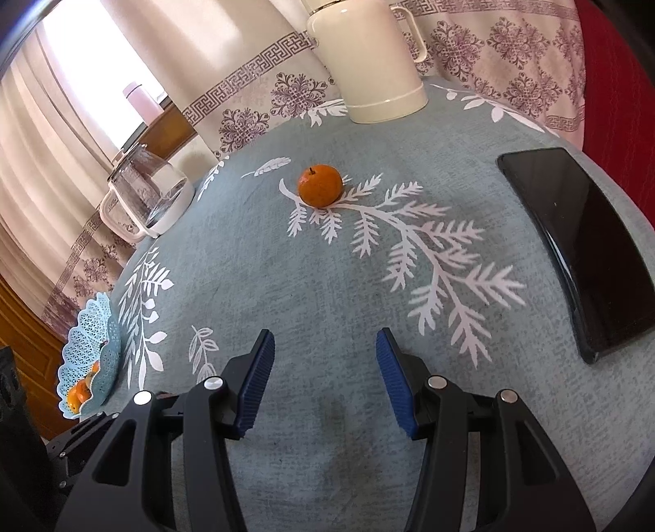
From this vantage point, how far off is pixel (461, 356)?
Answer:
About 10.1 centimetres
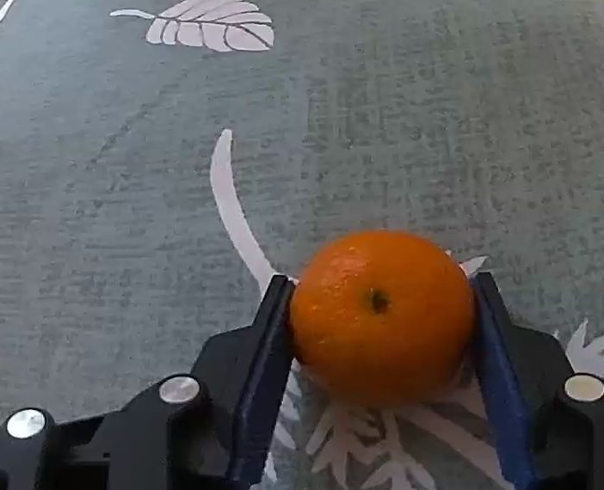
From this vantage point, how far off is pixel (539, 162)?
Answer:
About 13.7 centimetres
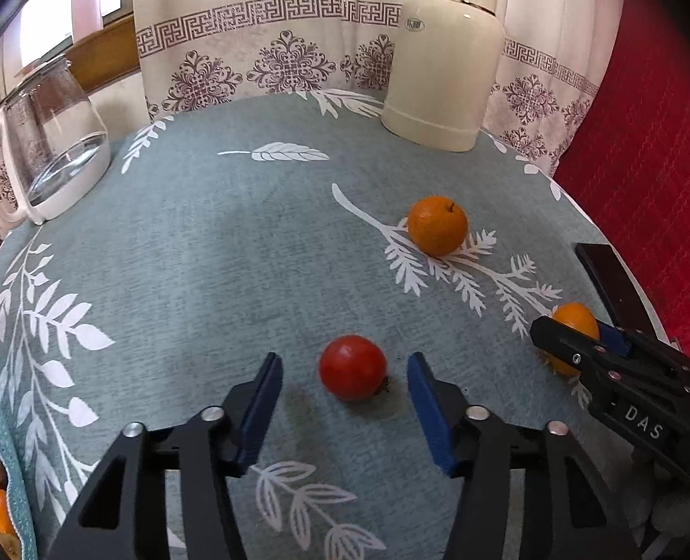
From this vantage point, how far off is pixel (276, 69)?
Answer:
About 37.0 centimetres
